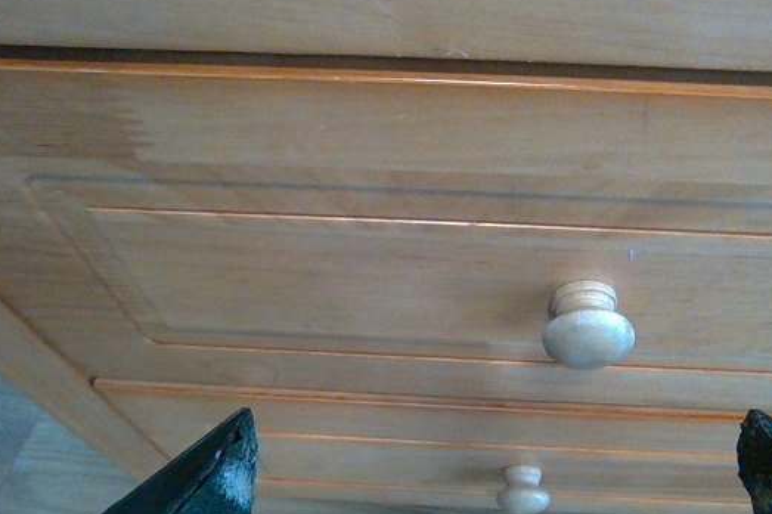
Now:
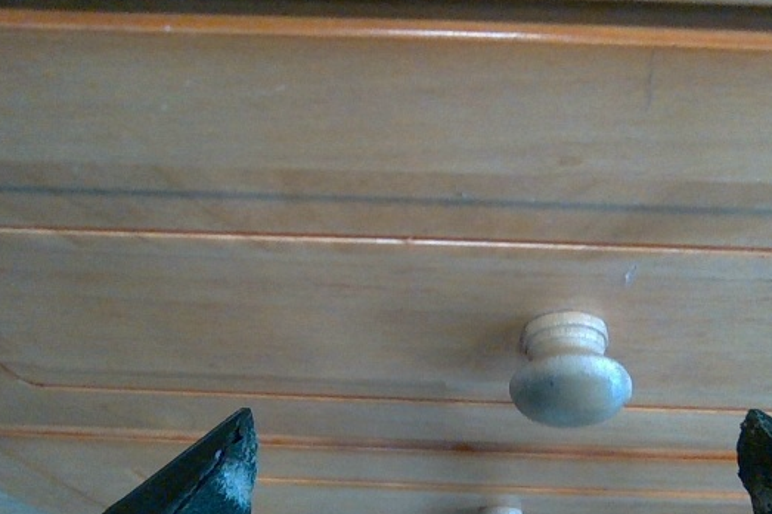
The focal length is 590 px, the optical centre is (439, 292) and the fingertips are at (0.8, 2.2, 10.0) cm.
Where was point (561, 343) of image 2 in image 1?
[581, 303]
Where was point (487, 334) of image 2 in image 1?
[524, 299]
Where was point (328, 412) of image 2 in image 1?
[389, 370]
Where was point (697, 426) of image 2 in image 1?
[690, 385]
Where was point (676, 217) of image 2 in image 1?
[666, 208]
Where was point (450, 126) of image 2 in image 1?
[511, 142]
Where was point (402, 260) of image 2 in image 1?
[467, 238]
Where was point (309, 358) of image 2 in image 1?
[383, 319]
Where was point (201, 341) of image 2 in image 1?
[303, 304]
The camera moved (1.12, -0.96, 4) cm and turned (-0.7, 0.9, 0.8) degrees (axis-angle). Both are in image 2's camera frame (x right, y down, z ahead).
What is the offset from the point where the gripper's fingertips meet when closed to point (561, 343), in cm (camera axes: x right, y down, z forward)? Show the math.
Match in image 1: (581, 303)
Lens distortion: small
Corrected for the turn = (581, 303) rotated by (0.7, -0.9, -0.8) degrees = (571, 294)
Disparity in y = 294 − 343 = -49 px
Pixels from centre = 294 − 292 = 2 px
Depth = (focal length × move down − pixels from centre × move ahead) ÷ disparity = (590 × (-0.96) − 2 × 4) ÷ (-49) = (-566.4 − 8) ÷ (-49) = -574.4 ÷ (-49) = 11.7 cm
Right of the camera = (x − centre x) × depth ÷ focal length = (561 − 439) × 11.7 ÷ 590 = 2.4 cm
Down from the camera = (y − centre y) × depth ÷ focal length = (343 − 292) × 11.7 ÷ 590 = 1.0 cm
From the fingertips = (right, down, depth) − fingertips = (2.4, 1.0, 11.7) − (0.8, 2.2, 10.0) = (1.6, -1.2, 1.7) cm
If I closed now, would that point be between the fingertips? no
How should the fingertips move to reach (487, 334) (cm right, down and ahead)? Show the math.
Match in image 1: (524, 299)
Lens distortion: small
Corrected for the turn = (524, 299) rotated by (0.7, -0.9, -0.8) degrees = (515, 291)
Disparity in y = 291 − 334 = -43 px
Pixels from centre = 291 − 292 = -1 px
Depth = (focal length × move down − pixels from centre × move ahead) ÷ disparity = (590 × (-0.96) − (-1) × 4) ÷ (-43) = (-566.4 − (-4)) ÷ (-43) = -562.4 ÷ (-43) = 13.1 cm
Right of the camera = (x − centre x) × depth ÷ focal length = (487 − 439) × 13.1 ÷ 590 = 1.1 cm
Down from the camera = (y − centre y) × depth ÷ focal length = (334 − 292) × 13.1 ÷ 590 = 0.9 cm
From the fingertips = (right, down, depth) − fingertips = (1.1, 0.9, 13.1) − (0.8, 2.2, 10.0) = (0.3, -1.3, 3.1) cm
If I closed now, would that point be between the fingertips? no
